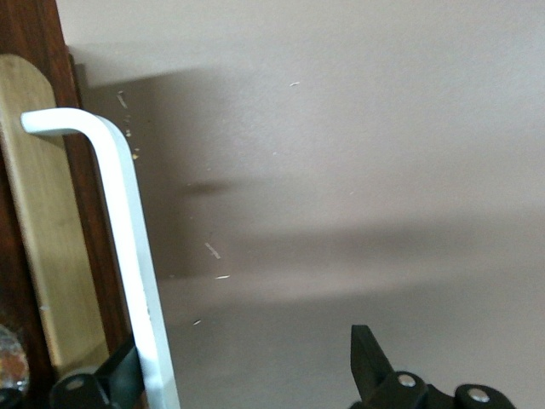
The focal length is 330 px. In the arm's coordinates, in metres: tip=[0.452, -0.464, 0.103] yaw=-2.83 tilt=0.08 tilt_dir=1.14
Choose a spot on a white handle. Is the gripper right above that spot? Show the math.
White handle: pixel (57, 121)
Going straight down, the gripper lands at: (270, 263)
Gap right in the picture ≈ -0.067 m
Gap up in the picture ≈ 0.101 m
Picture right, in the arm's axes = (cos(yaw), sin(yaw)) = (cos(-2.83), sin(-2.83)) = (-0.952, -0.307)
Picture up, in the arm's axes = (-sin(yaw), cos(yaw)) = (0.307, -0.952)
Move = gap right × picture right + gap up × picture up = -0.067 × (-0.952, -0.307) + 0.101 × (0.307, -0.952) = (0.095, -0.076) m
Target = tip + move = (0.452, -0.464) + (0.095, -0.076) = (0.547, -0.540) m
Distance to move = √(0.095² + (-0.076)²) = 0.122 m
Lined up (within 0.02 m)? 0.122 ≥ 0.02, so no
